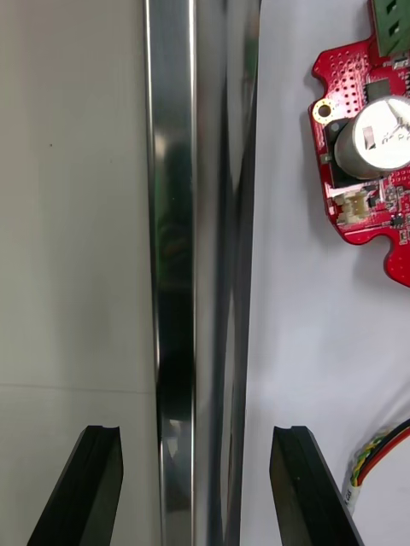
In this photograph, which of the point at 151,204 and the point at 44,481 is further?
the point at 44,481

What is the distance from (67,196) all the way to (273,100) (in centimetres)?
7.0

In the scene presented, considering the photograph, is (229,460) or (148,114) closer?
(148,114)

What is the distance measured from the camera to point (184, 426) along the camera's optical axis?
95 mm

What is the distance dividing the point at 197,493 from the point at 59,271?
0.087m

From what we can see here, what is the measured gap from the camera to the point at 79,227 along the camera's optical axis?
114mm

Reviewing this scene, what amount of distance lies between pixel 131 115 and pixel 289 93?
4.6cm

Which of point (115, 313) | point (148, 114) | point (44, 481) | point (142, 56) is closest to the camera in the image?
point (148, 114)

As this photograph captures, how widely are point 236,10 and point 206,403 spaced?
0.104 meters

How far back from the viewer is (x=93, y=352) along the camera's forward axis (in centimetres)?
12.9

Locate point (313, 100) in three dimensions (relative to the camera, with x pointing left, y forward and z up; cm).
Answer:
(-3.2, 9.2, 4.8)

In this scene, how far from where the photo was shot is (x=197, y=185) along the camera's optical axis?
76 mm

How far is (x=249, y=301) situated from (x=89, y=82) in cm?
8.4

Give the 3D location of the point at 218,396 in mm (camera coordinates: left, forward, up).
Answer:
(-7, 108, -40)

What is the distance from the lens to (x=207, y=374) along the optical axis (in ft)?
0.323

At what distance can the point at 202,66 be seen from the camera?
0.070 m

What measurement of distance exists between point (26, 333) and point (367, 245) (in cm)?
12.5

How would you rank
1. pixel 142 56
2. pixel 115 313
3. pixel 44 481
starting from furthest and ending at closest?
pixel 44 481, pixel 115 313, pixel 142 56

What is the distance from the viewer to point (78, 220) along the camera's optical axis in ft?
0.370

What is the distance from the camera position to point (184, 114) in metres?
0.071

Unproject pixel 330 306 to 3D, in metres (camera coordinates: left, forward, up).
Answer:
(-0.043, 0.110, -0.011)

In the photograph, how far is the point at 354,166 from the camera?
79 mm

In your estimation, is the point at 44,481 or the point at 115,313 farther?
the point at 44,481
